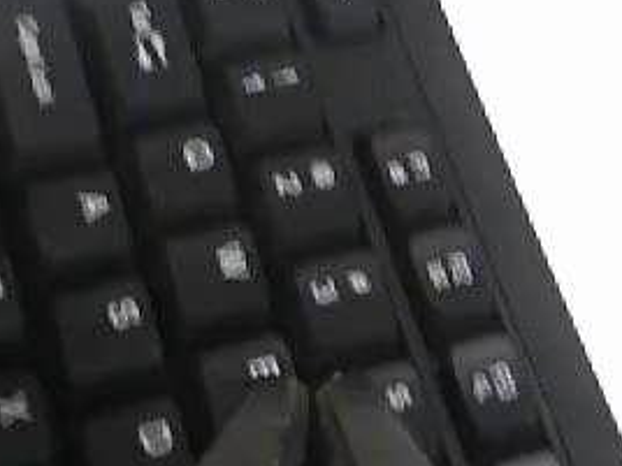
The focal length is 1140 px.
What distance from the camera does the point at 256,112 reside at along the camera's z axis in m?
0.195

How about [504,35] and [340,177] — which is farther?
[504,35]

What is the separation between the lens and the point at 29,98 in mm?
188

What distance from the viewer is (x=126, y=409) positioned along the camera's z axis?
0.563ft

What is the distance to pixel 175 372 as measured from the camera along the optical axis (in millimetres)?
177

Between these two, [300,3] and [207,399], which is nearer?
[207,399]

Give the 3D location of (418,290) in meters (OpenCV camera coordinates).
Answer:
(0.018, 0.009, 0.187)

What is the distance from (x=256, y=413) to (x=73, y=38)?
108 mm

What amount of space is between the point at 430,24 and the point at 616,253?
0.188 ft

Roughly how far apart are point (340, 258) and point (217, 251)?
0.020 metres

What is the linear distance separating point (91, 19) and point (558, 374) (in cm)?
9.9

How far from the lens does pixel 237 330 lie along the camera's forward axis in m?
0.181

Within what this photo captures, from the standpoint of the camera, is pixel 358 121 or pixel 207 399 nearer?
pixel 207 399

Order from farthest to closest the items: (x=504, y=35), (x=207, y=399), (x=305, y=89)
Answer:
1. (x=504, y=35)
2. (x=305, y=89)
3. (x=207, y=399)

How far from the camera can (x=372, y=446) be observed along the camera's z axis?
9.8 centimetres

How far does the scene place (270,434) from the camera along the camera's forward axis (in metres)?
0.100

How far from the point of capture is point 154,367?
0.175 metres

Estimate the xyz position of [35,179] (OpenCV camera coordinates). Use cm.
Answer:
(-4.5, -0.9, 18.5)

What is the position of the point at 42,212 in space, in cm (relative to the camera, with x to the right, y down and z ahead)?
(-4.3, -0.3, 18.1)

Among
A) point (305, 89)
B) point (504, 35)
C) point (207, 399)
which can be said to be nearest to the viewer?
point (207, 399)

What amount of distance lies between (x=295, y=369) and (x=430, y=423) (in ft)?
0.074

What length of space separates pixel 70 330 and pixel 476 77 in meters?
0.101

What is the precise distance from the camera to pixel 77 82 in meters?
0.191
